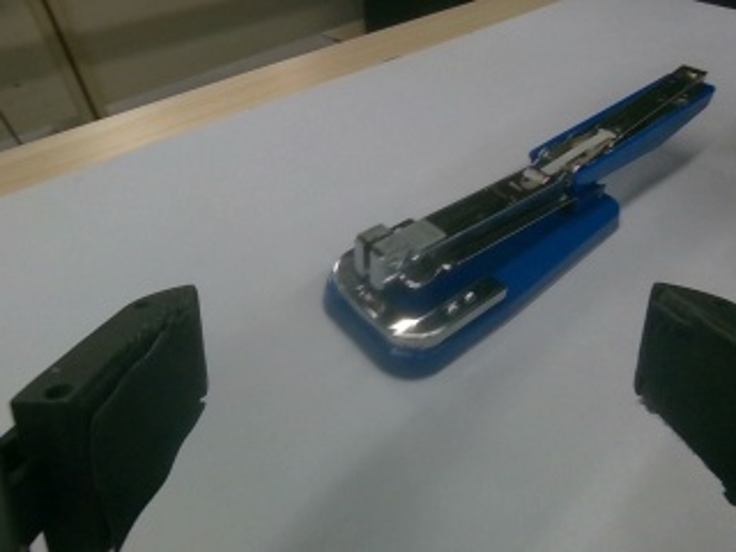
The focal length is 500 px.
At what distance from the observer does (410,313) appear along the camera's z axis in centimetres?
17.1

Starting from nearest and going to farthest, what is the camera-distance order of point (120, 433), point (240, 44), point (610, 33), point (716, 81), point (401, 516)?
1. point (120, 433)
2. point (401, 516)
3. point (716, 81)
4. point (610, 33)
5. point (240, 44)

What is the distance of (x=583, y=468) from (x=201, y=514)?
0.368 feet

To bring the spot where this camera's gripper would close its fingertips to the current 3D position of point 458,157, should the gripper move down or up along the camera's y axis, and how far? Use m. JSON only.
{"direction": "up", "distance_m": 0.071}

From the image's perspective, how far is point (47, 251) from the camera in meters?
0.224

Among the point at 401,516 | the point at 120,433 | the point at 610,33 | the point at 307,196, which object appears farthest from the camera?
the point at 610,33

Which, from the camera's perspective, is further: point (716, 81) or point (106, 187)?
point (716, 81)

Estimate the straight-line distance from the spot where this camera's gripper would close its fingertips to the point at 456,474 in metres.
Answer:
0.064

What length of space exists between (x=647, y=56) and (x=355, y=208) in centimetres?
26.8

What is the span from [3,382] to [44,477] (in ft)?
0.476

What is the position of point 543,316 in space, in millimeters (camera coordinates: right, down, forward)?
(67, 15, 189)

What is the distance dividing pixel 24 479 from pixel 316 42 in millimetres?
1662

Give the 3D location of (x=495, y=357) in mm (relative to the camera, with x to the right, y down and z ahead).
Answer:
(45, 29, 176)

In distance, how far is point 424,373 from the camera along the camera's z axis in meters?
0.171

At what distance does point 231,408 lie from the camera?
165 mm

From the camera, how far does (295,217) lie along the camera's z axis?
23.6cm

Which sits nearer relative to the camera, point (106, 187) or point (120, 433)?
point (120, 433)

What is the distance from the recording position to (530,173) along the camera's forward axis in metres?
0.201

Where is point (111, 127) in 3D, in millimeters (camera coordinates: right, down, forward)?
(-181, -105, 351)

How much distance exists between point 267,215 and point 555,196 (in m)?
0.129

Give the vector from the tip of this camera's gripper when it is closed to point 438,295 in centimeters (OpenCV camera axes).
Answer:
(1.5, -0.1, 5.9)

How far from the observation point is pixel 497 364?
17.4 centimetres

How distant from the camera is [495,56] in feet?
1.190

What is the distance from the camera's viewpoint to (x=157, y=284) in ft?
0.680

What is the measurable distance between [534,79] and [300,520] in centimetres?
30.8

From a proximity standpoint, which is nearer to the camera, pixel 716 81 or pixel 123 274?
pixel 123 274

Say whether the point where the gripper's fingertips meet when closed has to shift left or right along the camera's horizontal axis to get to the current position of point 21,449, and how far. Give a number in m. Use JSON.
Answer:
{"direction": "left", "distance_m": 0.051}
